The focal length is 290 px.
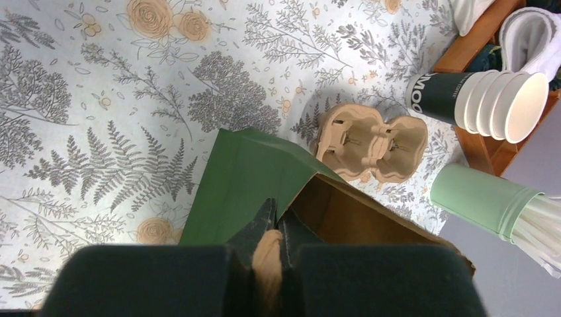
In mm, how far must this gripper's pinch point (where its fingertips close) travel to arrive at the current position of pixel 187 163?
216

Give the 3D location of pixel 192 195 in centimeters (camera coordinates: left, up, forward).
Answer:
(11.1, -4.2, 35.1)

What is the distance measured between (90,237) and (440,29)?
578mm

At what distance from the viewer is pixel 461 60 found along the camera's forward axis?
447 millimetres

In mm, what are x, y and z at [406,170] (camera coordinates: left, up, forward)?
(-205, -15, 467)

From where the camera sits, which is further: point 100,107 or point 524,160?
point 524,160

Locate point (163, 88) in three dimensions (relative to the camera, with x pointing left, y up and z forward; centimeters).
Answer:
(12.4, 7.7, 29.6)

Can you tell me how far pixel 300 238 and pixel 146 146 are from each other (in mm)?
270

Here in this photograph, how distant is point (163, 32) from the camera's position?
0.279 m

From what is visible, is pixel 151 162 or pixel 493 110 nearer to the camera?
pixel 151 162

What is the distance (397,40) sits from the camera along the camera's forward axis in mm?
427

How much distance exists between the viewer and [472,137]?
555mm

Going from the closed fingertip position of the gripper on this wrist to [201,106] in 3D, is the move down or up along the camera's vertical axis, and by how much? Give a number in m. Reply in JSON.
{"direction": "up", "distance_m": 0.081}

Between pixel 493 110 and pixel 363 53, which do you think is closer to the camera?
pixel 493 110

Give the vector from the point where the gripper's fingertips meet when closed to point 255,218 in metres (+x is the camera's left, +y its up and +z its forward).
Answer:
(0.008, -0.003, -0.042)

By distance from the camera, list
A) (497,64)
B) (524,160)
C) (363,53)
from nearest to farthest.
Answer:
(363,53)
(497,64)
(524,160)

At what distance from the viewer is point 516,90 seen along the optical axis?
0.332 m

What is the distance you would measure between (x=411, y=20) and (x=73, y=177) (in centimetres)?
48.9

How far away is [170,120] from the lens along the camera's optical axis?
1.016ft

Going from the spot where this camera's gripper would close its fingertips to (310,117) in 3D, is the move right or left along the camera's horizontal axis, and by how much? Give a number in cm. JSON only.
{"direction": "right", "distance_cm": 4.2}

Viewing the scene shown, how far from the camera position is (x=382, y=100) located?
0.451 meters

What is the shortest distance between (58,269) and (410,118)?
48.3cm

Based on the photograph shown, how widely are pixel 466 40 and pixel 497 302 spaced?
0.575m

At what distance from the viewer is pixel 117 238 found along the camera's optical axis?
32.4cm

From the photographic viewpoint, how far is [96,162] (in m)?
0.289

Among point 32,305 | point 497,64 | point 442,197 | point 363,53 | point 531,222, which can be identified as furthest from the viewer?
point 442,197
